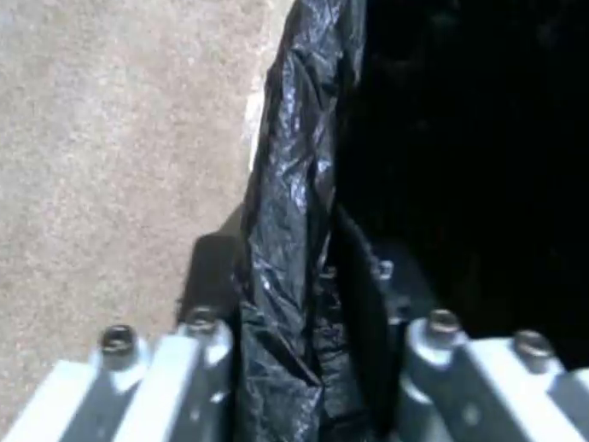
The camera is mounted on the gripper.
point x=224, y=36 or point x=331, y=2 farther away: point x=224, y=36
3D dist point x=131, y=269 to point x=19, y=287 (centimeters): 8.1
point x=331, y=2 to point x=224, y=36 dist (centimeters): 30.2
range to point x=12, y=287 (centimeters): 28.8
